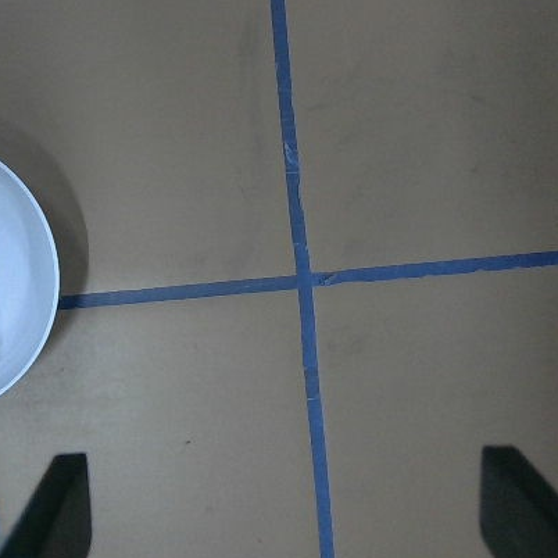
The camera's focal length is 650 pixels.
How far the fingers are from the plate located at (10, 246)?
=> Something like 353 mm.
